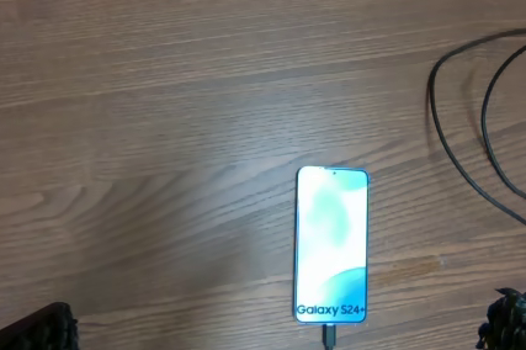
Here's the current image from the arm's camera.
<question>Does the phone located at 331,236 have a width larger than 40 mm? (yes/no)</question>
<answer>yes</answer>
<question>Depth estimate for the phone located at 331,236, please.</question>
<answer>I'd say 41.2 cm.</answer>
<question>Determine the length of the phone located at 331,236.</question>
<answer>Around 15.7 cm, longest side.</answer>
